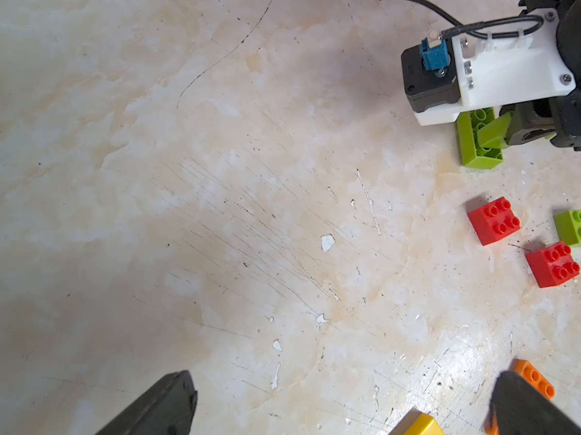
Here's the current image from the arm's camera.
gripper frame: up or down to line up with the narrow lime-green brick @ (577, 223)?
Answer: down
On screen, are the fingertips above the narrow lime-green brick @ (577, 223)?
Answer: no
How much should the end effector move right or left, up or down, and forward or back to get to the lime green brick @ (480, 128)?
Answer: 13.5 centimeters to the right, 1.3 centimeters up and 24.2 centimeters forward
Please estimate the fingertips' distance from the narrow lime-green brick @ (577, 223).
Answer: around 32.2 centimeters
